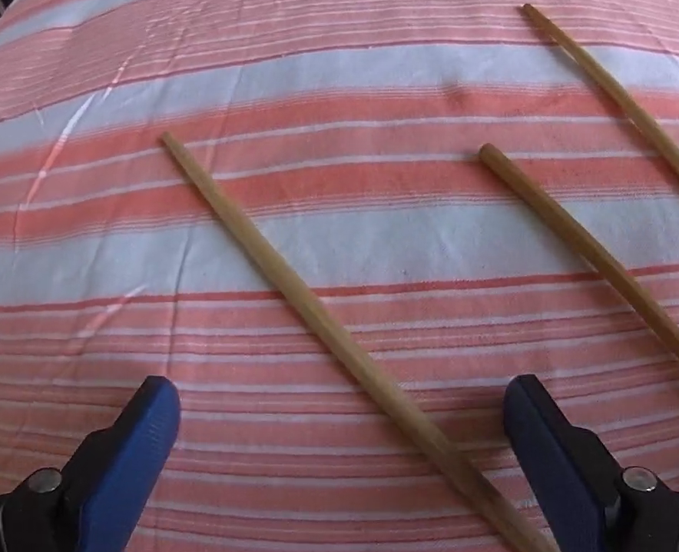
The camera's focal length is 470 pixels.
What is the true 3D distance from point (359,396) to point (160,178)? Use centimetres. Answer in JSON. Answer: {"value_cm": 10.6}
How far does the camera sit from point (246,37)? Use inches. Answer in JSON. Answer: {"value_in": 7.7}
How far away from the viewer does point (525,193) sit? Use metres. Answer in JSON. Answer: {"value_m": 0.141}
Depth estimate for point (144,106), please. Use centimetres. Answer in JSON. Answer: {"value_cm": 18.3}
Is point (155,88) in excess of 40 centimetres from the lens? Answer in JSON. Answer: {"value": false}
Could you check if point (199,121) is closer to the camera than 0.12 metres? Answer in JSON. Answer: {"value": false}
